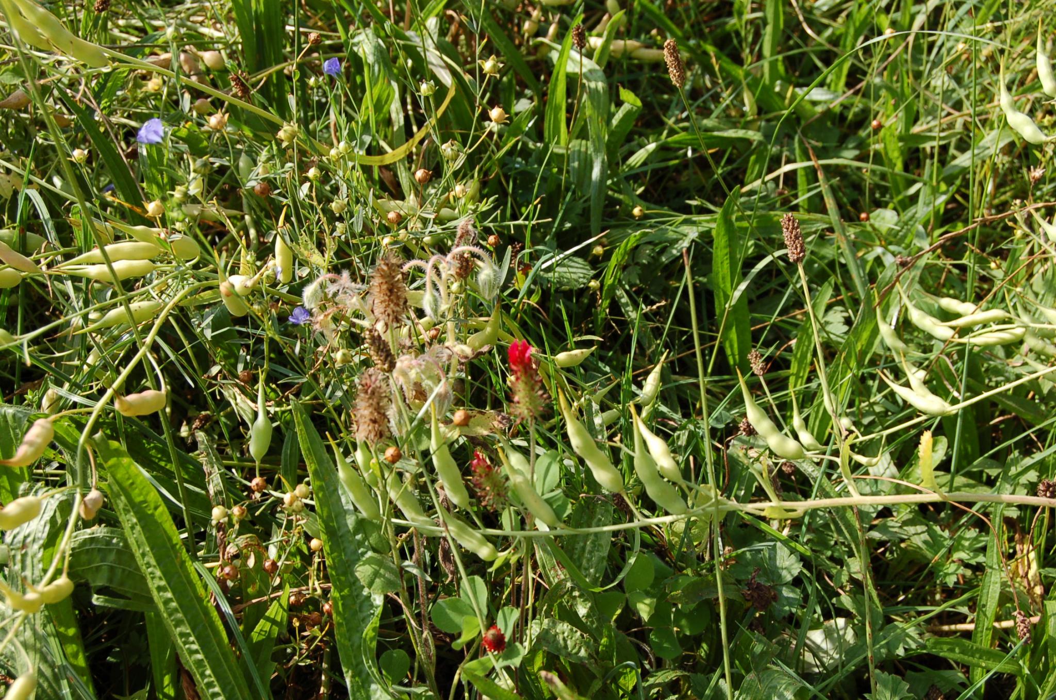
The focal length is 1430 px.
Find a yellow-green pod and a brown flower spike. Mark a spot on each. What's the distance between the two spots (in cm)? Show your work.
Yellow-green pod: at (446, 466), depth ≈ 63.1 cm
Brown flower spike: at (389, 292), depth ≈ 62.1 cm
Difference in the image plane ≈ 8.0 cm
Depth difference = 63.1 − 62.1 = 1.0 cm
Total distance = √(difference in the image plane² + depth difference²) = √(8.0² + 1.0²) = 8.1 cm
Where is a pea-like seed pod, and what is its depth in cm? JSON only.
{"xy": [653, 475], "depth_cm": 62.6}
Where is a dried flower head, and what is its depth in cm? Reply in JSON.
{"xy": [525, 383], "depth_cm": 59.9}
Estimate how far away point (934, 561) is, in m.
0.809
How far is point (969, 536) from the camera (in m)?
0.818
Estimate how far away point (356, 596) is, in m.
0.714
